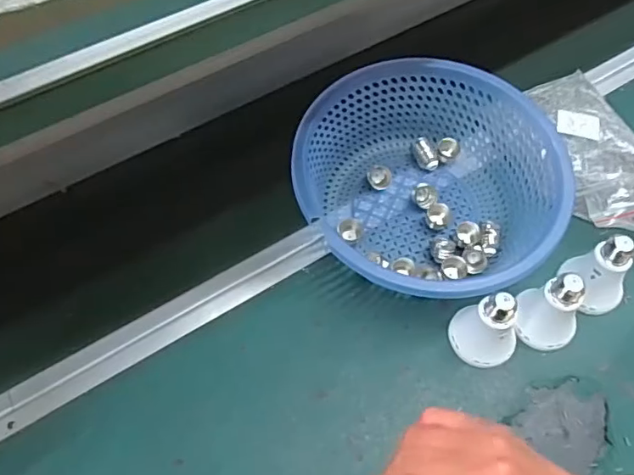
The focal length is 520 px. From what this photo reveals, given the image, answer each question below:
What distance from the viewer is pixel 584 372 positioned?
1.697ft

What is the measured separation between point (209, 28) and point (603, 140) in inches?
24.38

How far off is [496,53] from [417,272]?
670 mm

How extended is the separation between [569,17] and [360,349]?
89.7cm

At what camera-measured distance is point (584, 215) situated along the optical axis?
571mm

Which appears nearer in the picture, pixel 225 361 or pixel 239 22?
pixel 225 361

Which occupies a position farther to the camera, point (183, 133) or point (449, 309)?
point (183, 133)

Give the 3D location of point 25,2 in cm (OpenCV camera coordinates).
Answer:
(-10.7, -8.7, 19.3)

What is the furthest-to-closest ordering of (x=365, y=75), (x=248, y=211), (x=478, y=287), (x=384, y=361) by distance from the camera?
(x=248, y=211) > (x=365, y=75) > (x=384, y=361) > (x=478, y=287)

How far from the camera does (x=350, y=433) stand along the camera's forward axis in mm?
498

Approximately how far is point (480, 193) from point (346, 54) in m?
0.314

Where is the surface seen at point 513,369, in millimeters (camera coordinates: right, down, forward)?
(195, 131, 519)

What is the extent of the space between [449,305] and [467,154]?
0.644ft

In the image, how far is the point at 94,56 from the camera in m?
0.809

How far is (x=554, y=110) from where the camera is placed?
65.0 centimetres

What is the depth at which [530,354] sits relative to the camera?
526 mm

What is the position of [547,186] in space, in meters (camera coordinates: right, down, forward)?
(0.238, -0.053, 0.539)

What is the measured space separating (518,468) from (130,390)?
39.7 cm

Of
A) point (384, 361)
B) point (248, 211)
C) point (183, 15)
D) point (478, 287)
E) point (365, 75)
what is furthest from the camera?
point (183, 15)

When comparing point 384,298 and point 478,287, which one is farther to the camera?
point 384,298

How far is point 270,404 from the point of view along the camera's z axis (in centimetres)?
50.9

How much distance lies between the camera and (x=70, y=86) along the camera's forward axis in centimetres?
81.1

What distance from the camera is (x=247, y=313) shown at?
0.553 metres
